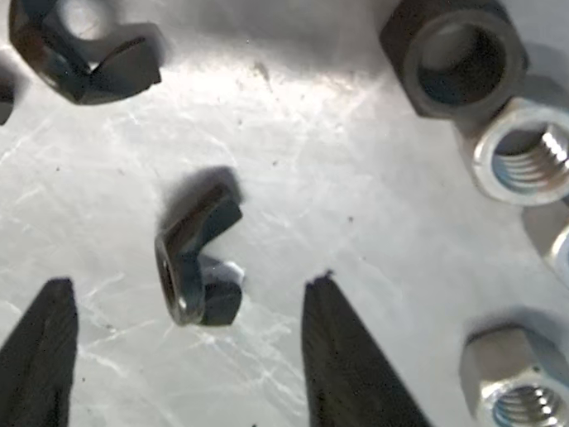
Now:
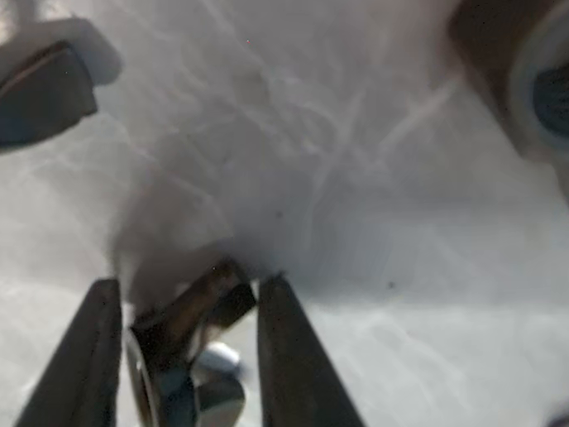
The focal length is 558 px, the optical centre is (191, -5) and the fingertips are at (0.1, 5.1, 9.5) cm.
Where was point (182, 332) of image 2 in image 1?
[188, 234]
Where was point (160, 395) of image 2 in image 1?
[179, 276]
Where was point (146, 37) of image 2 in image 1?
[192, 37]
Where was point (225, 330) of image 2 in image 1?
[217, 236]
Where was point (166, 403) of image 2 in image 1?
[183, 281]
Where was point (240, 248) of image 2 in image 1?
[248, 187]
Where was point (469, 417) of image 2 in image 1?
[410, 329]
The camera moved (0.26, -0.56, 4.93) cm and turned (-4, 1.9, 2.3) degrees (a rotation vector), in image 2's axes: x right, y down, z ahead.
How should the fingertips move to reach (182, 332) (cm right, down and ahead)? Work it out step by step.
Same point in image 1: (188, 234)
Lens distortion: small
With the camera's turn undone = (188, 234) rotated by (4, -1.9, -2.3) degrees = (178, 190)
Disparity in y = 190 - 332 = -142 px
Pixels from centre = 190 - (-5) = 195 px
Depth = (focal length * move down - pixels from centre * move ahead) / disparity = (558 * (-0.56) - 195 * 4.93) / (-142) = (-312.48 - 961.35) / (-142) = -1273.83 / (-142) = 9.0 cm
Right of the camera: about -0.1 cm
Down from the camera: about 5.0 cm
From the fingertips = (right, down, depth) - fingertips = (-0.1, 5.0, 9.0) - (0.1, 5.1, 9.5) = (-0.2, -0.1, -0.5) cm
Is that point where the fingertips would close? yes
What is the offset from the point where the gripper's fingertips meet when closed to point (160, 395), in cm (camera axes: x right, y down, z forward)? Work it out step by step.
Same point in image 1: (179, 276)
Lens distortion: small
With the camera's turn undone = (179, 276) rotated by (4, -1.9, -2.3) degrees = (171, 230)
Disparity in y = 230 - 395 = -165 px
Pixels from centre = 230 - (-5) = 235 px
Depth = (focal length * move down - pixels from centre * move ahead) / disparity = (558 * (-0.56) - 235 * 4.93) / (-165) = (-312.48 - 1158.55) / (-165) = -1471.03 / (-165) = 8.9 cm
Right of the camera: about -0.5 cm
Down from the camera: about 6.0 cm
From the fingertips = (right, down, depth) - fingertips = (-0.5, 6.0, 8.9) - (0.1, 5.1, 9.5) = (-0.6, 0.9, -0.6) cm
Is that point where the fingertips would close? yes
